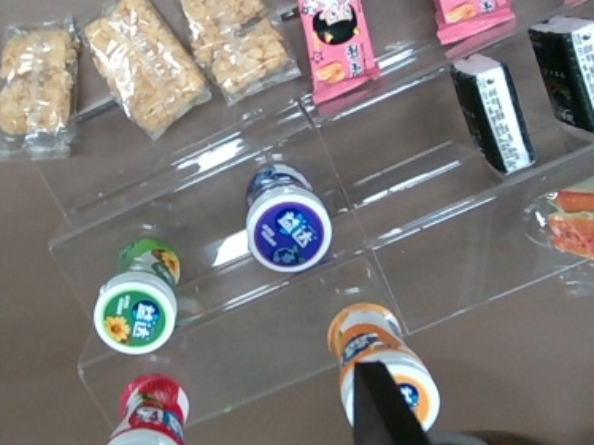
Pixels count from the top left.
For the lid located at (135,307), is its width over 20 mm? yes
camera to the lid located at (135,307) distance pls The camera is 410 mm from the lid located at (135,307).
